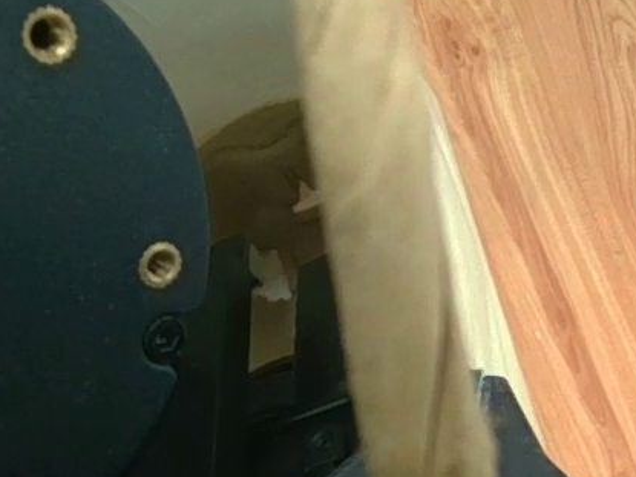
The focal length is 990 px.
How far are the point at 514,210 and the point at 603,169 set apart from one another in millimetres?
60

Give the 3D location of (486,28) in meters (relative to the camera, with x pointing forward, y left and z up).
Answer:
(0.500, -0.087, 0.106)

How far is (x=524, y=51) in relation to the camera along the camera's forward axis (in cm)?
50.3

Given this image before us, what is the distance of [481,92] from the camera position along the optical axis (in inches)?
19.24

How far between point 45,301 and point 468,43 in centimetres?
41.1

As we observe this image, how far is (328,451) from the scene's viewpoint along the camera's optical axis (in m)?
0.187

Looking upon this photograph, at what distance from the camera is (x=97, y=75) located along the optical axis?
10.4cm

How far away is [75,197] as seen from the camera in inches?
4.29

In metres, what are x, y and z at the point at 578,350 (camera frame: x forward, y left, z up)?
(0.461, -0.125, -0.054)

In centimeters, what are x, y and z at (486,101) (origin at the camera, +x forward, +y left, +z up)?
(48.8, -8.5, 6.7)

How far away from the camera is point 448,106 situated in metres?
0.481

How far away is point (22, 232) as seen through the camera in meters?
0.107

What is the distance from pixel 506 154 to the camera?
1.583 ft

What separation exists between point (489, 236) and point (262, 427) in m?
0.294

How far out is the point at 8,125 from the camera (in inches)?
4.03
